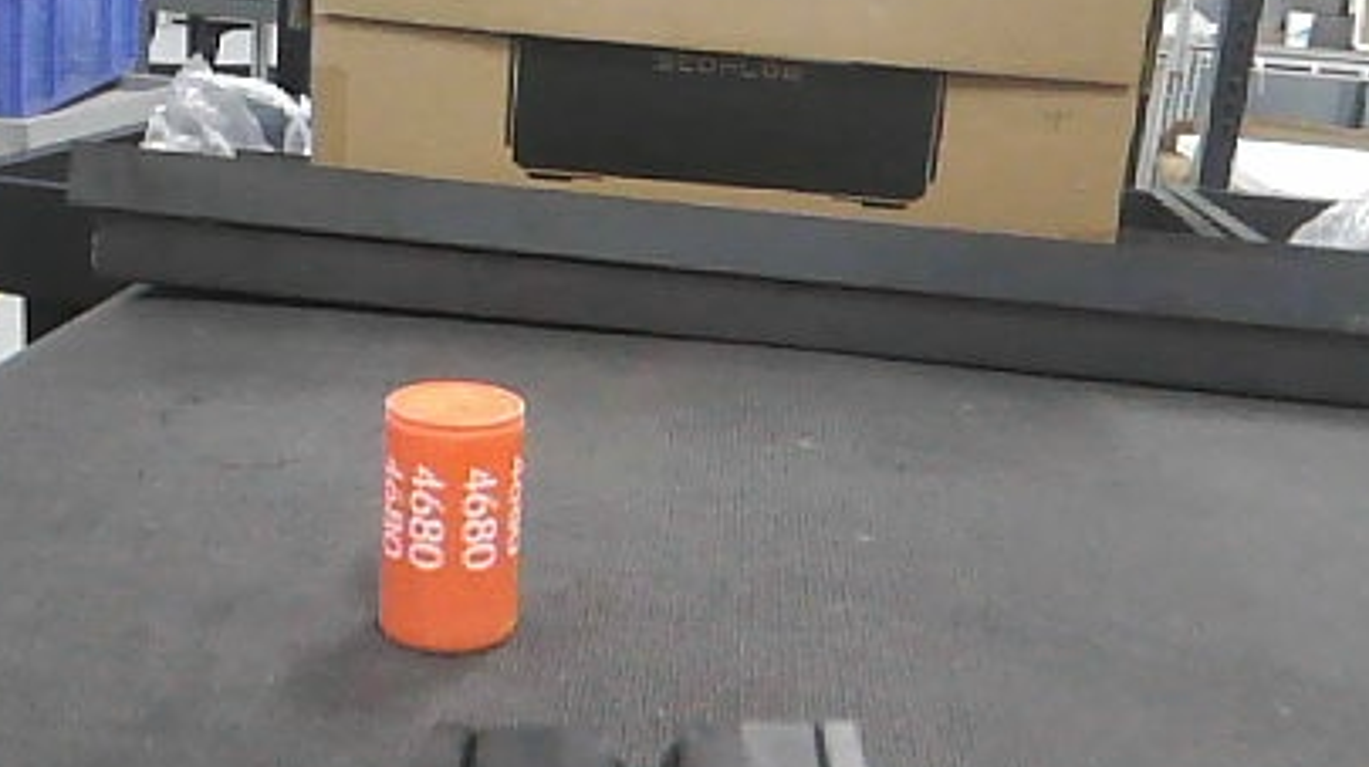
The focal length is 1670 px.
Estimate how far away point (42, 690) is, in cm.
48.3
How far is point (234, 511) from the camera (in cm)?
62.9
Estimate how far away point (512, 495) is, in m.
0.527
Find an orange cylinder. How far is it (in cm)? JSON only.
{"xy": [454, 511], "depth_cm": 51.3}
